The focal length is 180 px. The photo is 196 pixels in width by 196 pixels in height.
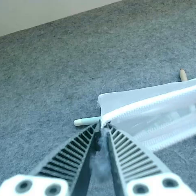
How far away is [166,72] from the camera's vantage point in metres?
0.335

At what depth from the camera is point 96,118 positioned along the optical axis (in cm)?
29.9

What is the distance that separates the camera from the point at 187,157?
273 mm

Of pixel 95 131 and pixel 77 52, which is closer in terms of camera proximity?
pixel 95 131

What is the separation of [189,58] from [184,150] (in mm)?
177

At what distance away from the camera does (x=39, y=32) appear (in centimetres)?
43.1

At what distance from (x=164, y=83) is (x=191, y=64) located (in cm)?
7.4

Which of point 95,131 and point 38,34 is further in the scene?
point 38,34

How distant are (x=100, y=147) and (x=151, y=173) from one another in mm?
46

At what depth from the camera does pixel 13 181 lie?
7.6cm

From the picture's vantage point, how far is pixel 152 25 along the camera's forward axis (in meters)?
0.408

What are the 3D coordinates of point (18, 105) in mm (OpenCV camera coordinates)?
(-134, 13, 321)

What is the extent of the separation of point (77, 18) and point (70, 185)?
0.436 meters

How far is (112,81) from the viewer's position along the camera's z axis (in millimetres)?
330

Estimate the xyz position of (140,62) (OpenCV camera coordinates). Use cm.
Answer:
(8.2, -6.9, 35.1)

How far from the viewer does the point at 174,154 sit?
0.908ft
